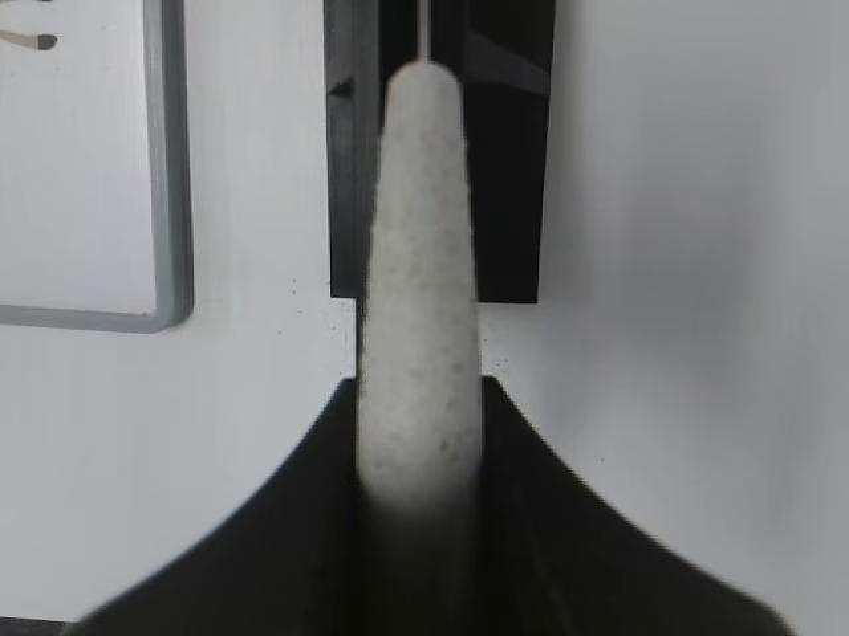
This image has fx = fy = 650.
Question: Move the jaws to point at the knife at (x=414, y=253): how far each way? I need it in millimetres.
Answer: left by 1 mm, up by 38 mm

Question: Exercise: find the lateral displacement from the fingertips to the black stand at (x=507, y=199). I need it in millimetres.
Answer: right by 34 mm

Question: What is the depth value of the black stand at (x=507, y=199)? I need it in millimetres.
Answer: 240 mm

